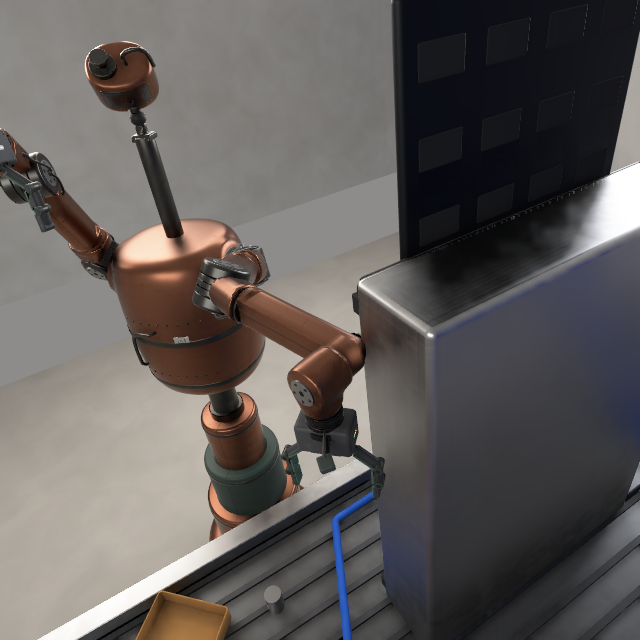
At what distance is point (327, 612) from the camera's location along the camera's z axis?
4.195 ft

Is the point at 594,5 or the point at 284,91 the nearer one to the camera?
the point at 594,5

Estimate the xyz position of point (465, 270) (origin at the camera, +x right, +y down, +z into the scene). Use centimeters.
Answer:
(21.3, -7.3, 73.5)

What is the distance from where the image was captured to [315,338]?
0.800 meters

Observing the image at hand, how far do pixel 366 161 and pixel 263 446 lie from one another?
473.6cm

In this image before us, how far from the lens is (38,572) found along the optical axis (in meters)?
2.403

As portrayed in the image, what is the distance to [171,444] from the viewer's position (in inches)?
117.05

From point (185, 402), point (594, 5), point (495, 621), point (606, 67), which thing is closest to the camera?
point (594, 5)

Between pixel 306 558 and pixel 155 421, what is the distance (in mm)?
2011

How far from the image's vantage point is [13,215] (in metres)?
4.379

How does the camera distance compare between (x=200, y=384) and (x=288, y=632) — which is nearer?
(x=288, y=632)

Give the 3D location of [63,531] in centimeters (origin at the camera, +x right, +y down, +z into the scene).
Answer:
(-131.7, 108.6, 257.4)

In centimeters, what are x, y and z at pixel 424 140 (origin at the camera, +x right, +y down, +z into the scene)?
(14.7, -25.3, 70.6)

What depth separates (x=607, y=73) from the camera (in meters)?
0.834

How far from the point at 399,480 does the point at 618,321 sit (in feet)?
1.543

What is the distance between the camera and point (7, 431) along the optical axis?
324.4 cm

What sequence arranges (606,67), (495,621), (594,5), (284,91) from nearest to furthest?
(594,5), (606,67), (495,621), (284,91)

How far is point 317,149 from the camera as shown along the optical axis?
5561 millimetres

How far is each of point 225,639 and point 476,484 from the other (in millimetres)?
819

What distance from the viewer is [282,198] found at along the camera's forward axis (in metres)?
5.618

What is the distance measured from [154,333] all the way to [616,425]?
117.2 cm

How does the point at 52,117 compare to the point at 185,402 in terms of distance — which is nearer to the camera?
the point at 185,402

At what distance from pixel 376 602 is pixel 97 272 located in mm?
1198
